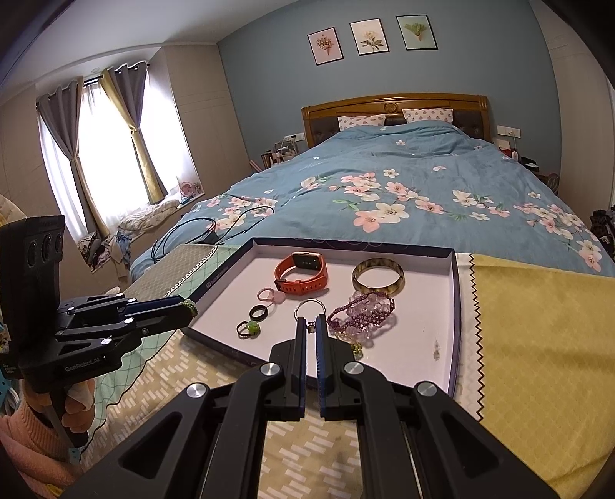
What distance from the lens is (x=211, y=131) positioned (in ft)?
7.291

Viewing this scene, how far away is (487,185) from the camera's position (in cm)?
67.7

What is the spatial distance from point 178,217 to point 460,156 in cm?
242.1

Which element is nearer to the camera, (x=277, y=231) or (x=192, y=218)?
(x=277, y=231)

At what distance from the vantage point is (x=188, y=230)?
0.854 m

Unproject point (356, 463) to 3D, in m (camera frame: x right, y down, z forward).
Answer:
(0.034, 0.140, 0.120)

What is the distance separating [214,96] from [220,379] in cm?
304.4

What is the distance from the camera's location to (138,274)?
830 millimetres

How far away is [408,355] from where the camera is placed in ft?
0.607

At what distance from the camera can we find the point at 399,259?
0.279 meters

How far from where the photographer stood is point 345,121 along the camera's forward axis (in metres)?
1.843

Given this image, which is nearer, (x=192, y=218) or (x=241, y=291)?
(x=241, y=291)

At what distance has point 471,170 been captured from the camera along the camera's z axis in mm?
816

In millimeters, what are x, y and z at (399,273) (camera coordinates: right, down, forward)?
(108, 10, 270)

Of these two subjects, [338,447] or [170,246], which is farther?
[170,246]

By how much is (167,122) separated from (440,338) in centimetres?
292.2

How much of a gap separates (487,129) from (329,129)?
151.9 cm
